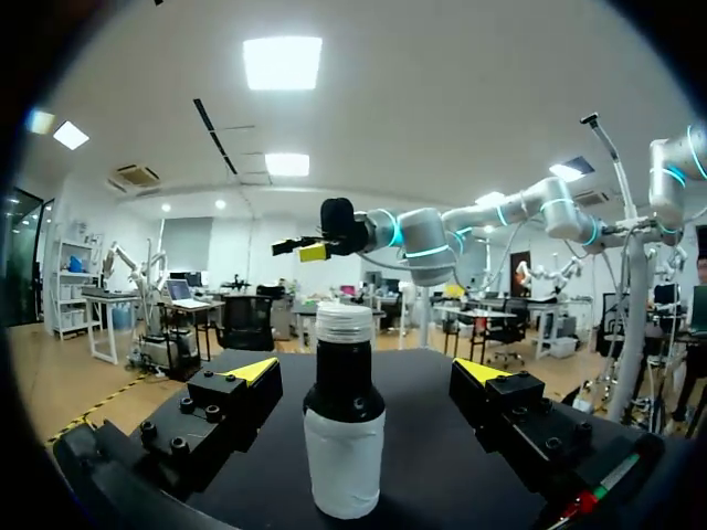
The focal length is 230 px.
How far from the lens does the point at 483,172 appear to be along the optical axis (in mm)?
2198

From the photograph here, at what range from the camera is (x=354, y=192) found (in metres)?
2.83

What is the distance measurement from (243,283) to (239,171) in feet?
4.55

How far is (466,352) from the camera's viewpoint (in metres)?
2.92

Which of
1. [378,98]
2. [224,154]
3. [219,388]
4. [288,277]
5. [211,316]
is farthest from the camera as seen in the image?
[288,277]

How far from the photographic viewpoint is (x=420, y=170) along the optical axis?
2306 mm

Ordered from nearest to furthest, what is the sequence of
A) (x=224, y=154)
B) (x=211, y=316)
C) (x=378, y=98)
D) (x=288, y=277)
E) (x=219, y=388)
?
(x=219, y=388), (x=378, y=98), (x=224, y=154), (x=211, y=316), (x=288, y=277)

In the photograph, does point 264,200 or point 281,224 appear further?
point 281,224

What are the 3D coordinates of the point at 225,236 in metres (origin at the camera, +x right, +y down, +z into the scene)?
(-2.095, -0.562, 3.151)

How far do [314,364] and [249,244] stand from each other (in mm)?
3182

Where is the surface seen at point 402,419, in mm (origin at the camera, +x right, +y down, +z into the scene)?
(68, 244, 333)

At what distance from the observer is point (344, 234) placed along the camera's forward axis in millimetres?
397

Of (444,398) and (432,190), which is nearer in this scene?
(444,398)

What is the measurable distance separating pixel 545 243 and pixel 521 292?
1269mm

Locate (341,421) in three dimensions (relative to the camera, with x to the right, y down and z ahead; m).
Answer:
(-0.012, 0.087, 0.118)

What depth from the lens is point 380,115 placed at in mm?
1511

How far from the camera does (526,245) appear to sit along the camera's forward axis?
13.869 feet

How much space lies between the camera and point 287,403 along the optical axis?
0.35 metres

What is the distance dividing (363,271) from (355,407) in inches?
144.27

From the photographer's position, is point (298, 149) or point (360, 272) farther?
point (360, 272)

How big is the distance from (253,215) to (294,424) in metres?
3.55

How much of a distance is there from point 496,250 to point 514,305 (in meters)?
1.83

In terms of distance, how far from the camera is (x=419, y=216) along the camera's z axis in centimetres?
45.2
